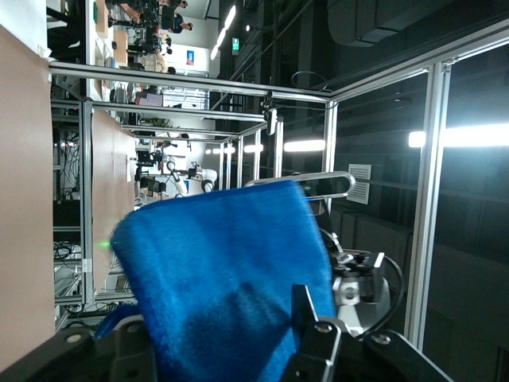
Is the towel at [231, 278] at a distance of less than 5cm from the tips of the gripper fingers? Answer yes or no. yes
